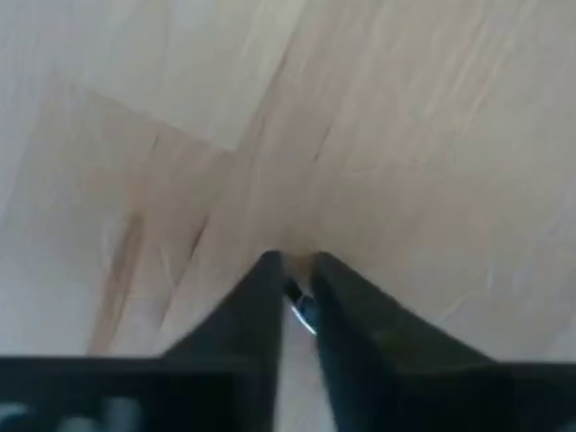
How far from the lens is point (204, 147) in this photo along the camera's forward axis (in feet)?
0.330

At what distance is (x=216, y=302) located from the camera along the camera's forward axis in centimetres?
10.9

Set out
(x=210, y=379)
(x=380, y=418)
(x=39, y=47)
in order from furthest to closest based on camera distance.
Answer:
(x=39, y=47) → (x=380, y=418) → (x=210, y=379)

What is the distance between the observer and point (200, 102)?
9.8 centimetres

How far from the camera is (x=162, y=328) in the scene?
4.32 inches

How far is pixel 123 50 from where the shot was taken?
95 mm

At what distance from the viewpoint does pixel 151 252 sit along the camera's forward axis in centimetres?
10.5

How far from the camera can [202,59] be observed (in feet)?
0.316

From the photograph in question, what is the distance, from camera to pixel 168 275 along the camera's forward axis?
0.107 m

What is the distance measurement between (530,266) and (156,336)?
0.308 feet

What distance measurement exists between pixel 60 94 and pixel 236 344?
73mm

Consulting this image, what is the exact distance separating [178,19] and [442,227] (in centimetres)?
7.8

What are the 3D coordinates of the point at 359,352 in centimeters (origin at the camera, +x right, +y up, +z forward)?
(1.2, -2.3, 7.4)

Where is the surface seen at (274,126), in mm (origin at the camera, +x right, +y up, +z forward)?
(-3, 21, 100)

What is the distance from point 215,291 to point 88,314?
0.034m

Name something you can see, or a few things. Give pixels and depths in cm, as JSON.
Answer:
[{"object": "brush", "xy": [298, 312], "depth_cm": 10.8}]

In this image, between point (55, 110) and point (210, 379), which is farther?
point (55, 110)
